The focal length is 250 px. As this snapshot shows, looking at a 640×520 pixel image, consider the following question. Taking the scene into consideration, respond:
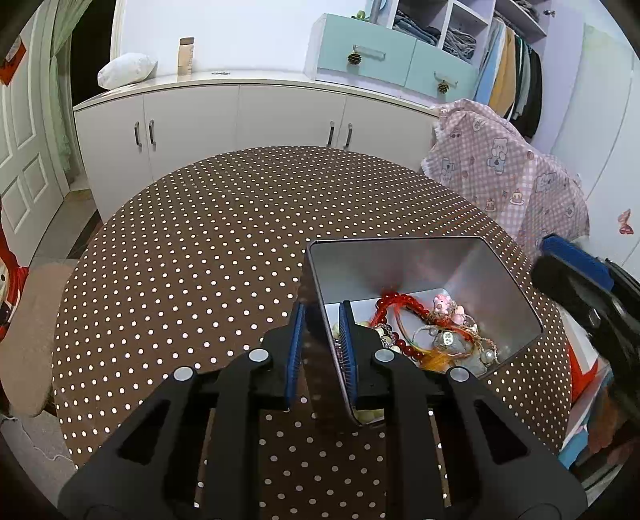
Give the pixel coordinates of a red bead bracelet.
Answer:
[400,304]

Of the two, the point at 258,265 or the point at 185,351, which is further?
the point at 258,265

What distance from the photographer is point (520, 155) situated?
0.549m

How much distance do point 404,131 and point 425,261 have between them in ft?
2.882

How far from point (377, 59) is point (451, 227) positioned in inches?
32.22

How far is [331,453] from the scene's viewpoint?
0.335ft

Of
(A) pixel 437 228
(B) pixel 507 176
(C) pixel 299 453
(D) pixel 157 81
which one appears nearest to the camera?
(C) pixel 299 453

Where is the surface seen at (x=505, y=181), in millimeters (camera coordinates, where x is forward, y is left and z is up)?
(625, -603, 217)

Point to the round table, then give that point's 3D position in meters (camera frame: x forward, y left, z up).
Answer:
(192, 256), at (0.186, 0.107, -0.008)

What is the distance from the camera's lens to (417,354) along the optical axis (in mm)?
152

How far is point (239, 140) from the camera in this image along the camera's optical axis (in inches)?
31.54

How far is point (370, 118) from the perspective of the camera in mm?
816

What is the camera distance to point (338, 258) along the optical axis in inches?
5.53

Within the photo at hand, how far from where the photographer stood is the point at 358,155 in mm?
400

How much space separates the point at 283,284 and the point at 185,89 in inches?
32.79

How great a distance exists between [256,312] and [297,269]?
5.1cm

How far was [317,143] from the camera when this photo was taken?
85.9 cm

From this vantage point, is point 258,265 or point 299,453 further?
point 258,265

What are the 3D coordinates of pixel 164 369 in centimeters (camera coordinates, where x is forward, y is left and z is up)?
(11.7, 9.8, -7.6)
